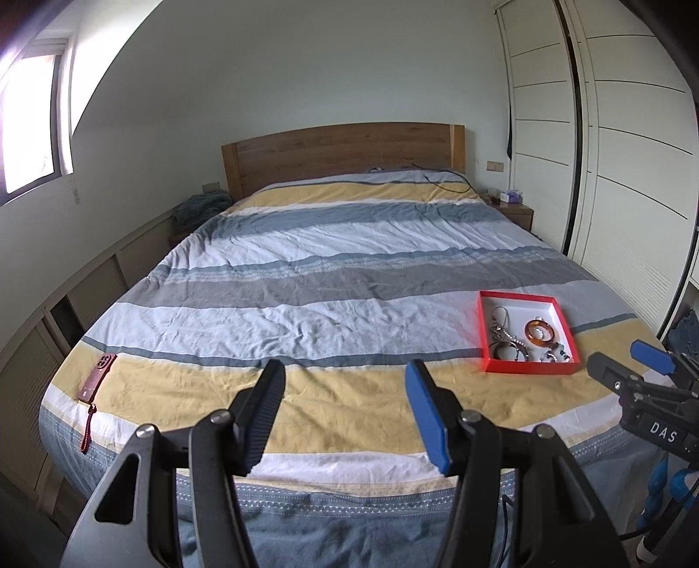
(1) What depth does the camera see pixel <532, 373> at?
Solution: 0.39 metres
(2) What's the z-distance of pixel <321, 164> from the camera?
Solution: 1.80 metres
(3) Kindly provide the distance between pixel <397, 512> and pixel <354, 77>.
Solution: 2.23 metres
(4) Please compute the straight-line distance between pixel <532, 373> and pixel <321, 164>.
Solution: 1.86 metres
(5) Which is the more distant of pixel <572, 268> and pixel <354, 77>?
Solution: pixel <354, 77>
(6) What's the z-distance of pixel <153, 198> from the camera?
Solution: 1.49 metres
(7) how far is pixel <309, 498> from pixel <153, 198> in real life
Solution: 2.06 metres
